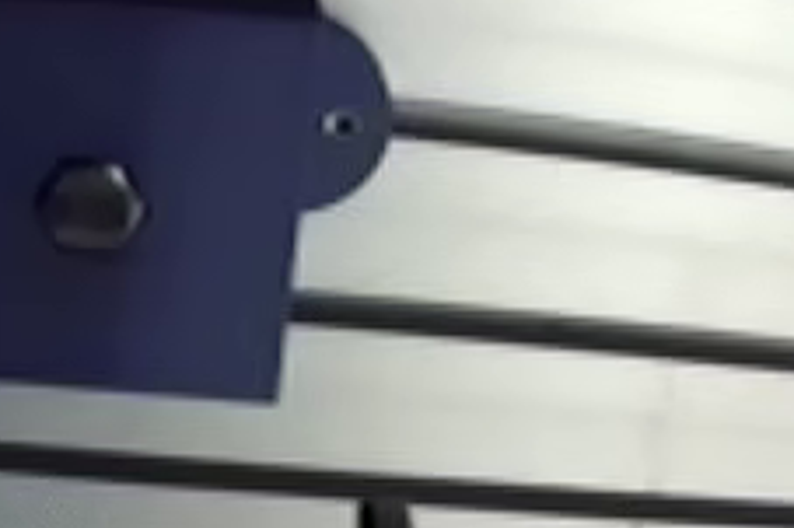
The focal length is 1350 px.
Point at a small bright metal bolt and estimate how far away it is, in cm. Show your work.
Location: (89, 208)
Edges: (40, 206), (145, 206)
Size in the image = 145 − 40 = 105 px
Real size ≈ 1.9 cm
Depth = focal length × real size / size in the image = 1350 × 1.9 / 105 = 24.4 cm
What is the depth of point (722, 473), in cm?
34.8
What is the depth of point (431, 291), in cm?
32.1
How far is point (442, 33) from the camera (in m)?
0.289
